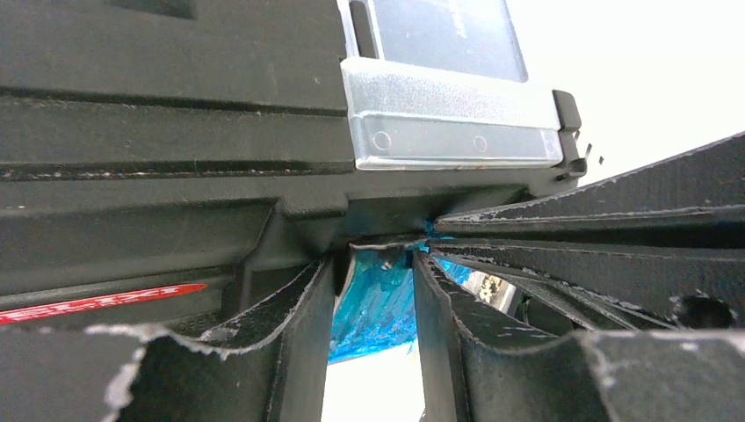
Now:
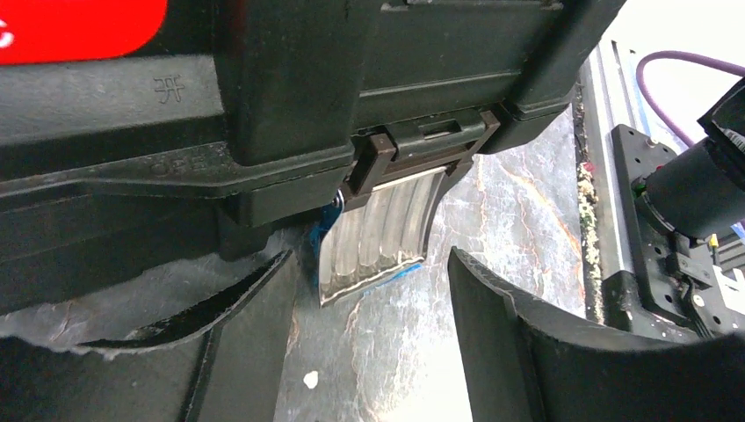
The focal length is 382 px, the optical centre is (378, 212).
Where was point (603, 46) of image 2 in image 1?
[579, 148]
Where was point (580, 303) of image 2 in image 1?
hidden
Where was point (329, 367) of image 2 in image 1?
hidden
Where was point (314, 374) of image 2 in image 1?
hidden
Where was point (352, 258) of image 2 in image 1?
hidden
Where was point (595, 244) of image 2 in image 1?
hidden
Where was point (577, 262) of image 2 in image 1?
hidden
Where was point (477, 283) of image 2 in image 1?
on the gripper
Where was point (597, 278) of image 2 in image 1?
hidden
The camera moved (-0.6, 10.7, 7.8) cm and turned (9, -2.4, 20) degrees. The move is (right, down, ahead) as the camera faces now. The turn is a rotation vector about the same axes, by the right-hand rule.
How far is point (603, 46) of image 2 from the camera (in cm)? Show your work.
Same point in image 1: (579, 148)
Lens distortion: small
Without the rotation = (579, 148) rotated by (-9, 2.4, -20) degrees = (570, 140)
Shift in y = 140 - 46 = 94 px
Pixels from centre = 140 - 212 = -72 px
Depth = (focal length * move down - pixels from centre * move ahead) / shift = (382 * 10.7 - (-72) * 7.8) / 94 = (4087.4 - (-561.6)) / 94 = 4649 / 94 = 49.5 cm
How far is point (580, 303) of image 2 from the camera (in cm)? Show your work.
Same point in image 1: hidden, so can't triangulate
Depth by eye ~ 24.3 cm
